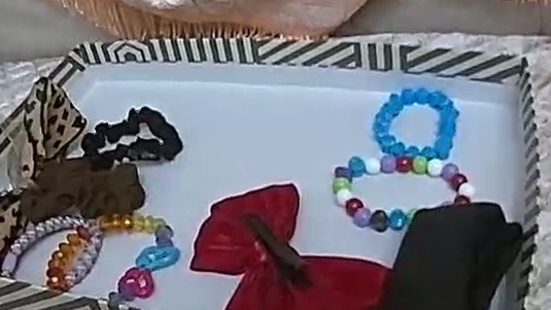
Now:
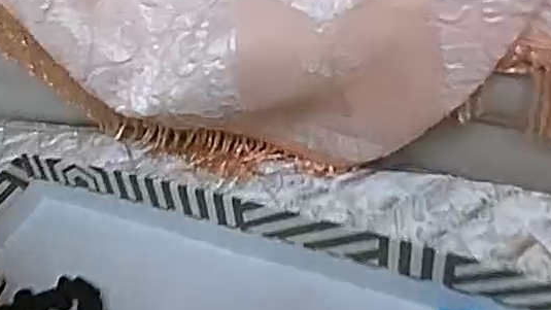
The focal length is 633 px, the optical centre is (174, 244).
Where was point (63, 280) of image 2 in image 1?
[132, 112]
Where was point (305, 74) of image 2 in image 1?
out of view
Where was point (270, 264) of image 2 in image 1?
[281, 87]
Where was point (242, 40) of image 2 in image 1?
out of view
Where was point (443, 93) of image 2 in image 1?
out of view
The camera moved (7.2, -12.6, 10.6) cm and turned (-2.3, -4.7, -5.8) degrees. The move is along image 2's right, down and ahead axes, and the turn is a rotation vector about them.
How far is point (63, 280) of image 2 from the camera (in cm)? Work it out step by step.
In image 1: (132, 112)
Lens distortion: small
Without the rotation = (132, 112) rotated by (2.3, 4.7, 5.8) degrees = (199, 84)
Disparity in y = 84 - 280 = -196 px
Pixels from centre = 84 - 244 = -160 px
Depth = (focal length * move down - pixels from centre * move ahead) / disparity = (633 * (-12.6) - (-160) * 10.6) / (-196) = (-7975.8 - (-1696)) / (-196) = -6279.8 / (-196) = 32.0 cm
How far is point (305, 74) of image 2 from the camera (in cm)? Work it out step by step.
In image 1: out of view, so can't triangulate
Depth ~ 28.4 cm
